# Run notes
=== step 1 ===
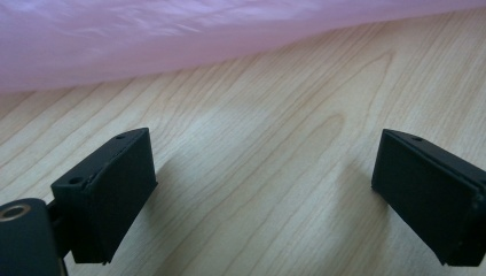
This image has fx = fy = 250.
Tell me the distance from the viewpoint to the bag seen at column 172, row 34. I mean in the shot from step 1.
roughly 5.3 inches
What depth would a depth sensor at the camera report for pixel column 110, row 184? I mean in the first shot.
roughly 2.6 inches
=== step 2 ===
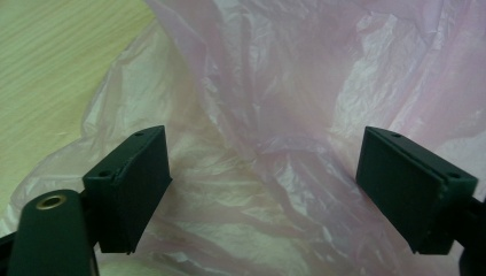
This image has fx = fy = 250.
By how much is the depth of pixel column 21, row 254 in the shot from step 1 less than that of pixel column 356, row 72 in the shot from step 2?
2.7 inches
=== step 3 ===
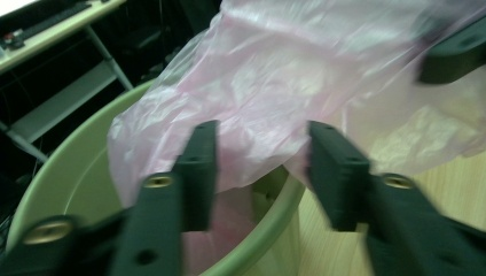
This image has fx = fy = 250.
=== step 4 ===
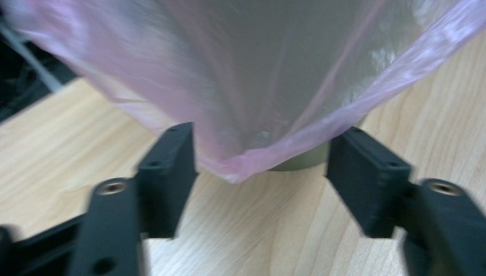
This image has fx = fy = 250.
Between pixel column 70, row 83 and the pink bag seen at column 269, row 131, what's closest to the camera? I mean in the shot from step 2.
the pink bag seen at column 269, row 131
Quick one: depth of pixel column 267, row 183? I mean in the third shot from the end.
roughly 3.5 inches
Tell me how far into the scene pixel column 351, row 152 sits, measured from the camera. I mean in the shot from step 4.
roughly 3.4 inches
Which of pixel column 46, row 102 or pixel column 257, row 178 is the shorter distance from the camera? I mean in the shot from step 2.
pixel column 257, row 178
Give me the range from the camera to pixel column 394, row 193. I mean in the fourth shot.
roughly 2.8 inches
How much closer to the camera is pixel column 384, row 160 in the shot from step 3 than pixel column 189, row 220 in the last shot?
2.6 inches
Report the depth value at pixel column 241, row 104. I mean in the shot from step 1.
roughly 4.5 inches
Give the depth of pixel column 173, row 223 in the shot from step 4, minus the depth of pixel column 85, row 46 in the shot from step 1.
-1.9 inches
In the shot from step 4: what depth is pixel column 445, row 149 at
roughly 8.1 inches
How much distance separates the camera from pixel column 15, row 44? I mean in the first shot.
roughly 5.0 inches
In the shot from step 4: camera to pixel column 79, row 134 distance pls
roughly 10.9 inches
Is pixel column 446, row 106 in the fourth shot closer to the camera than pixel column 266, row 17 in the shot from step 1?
no
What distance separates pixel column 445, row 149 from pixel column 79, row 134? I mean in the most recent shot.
roughly 14.1 inches
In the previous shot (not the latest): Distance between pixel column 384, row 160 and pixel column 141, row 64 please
roughly 79.0 inches
